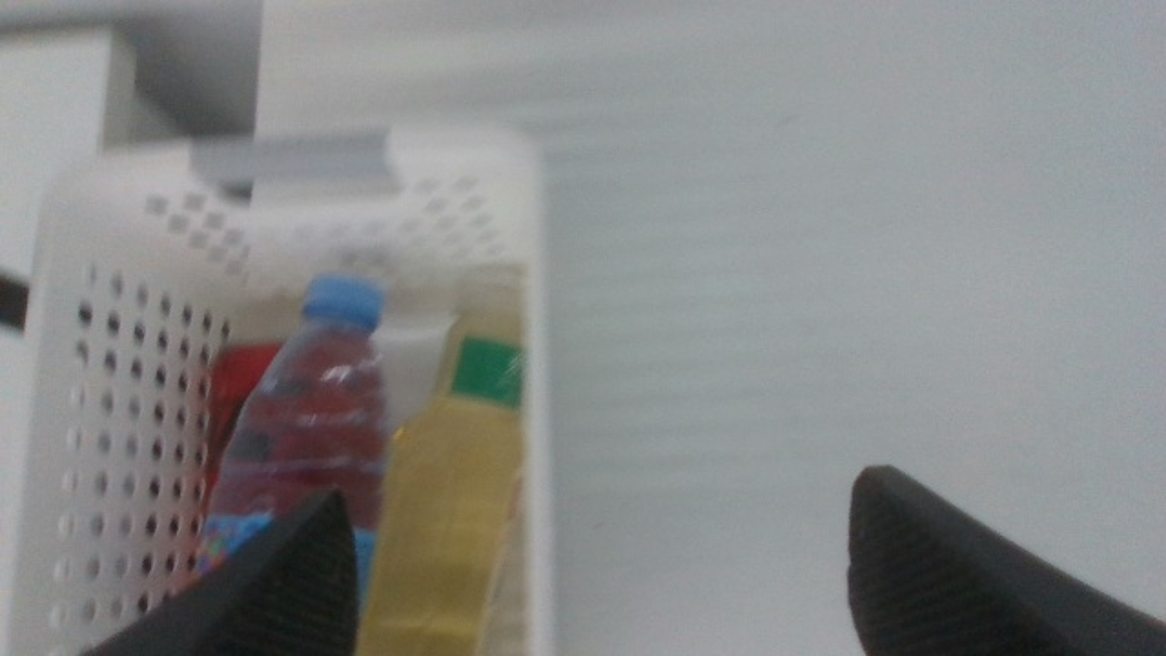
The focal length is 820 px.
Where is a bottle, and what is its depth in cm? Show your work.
Pixel: (310, 440)
Opposite edges: (239, 419), (387, 441)
Size in the image = sqrt((387 - 239)**2 + (441 - 419)**2) = 150 px
Real size ~ 5.9 cm
Depth = focal length * real size / size in the image = 820 * 5.9 / 150 = 32.3 cm
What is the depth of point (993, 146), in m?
0.436
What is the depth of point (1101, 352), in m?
0.403
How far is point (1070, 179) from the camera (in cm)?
42.7
